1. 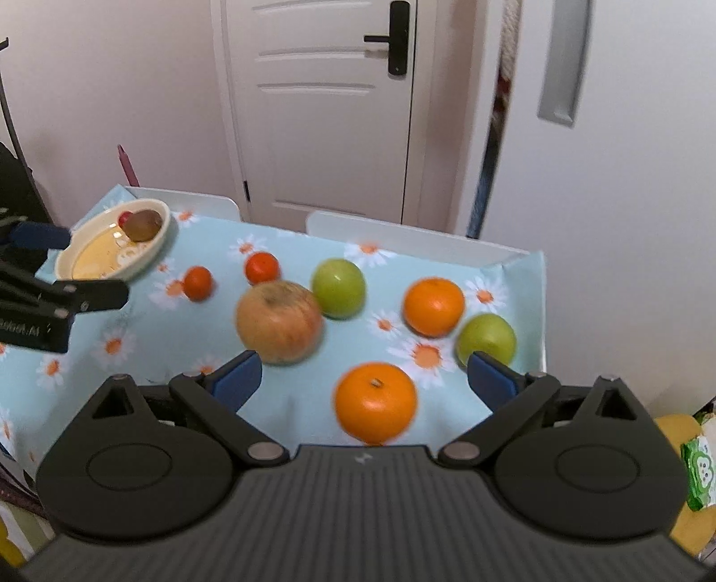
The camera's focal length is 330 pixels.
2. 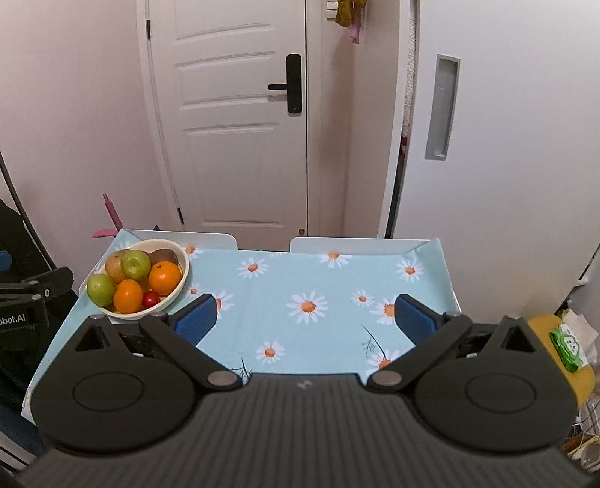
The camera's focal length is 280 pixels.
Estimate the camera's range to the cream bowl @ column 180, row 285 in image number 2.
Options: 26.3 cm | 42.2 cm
42.2 cm

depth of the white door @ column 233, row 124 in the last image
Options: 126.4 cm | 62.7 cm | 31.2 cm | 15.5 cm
126.4 cm

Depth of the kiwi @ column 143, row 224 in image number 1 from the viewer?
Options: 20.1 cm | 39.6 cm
39.6 cm

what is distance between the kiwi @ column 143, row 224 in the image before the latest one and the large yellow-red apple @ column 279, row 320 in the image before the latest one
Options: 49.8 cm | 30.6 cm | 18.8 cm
30.6 cm

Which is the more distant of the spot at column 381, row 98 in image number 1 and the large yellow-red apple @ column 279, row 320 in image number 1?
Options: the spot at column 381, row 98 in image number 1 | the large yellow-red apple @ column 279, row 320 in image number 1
the spot at column 381, row 98 in image number 1

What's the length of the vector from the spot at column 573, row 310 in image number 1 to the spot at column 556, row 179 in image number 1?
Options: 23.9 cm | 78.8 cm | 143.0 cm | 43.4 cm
23.9 cm

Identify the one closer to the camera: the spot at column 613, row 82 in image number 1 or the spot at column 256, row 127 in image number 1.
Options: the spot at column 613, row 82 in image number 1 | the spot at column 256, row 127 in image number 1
the spot at column 613, row 82 in image number 1

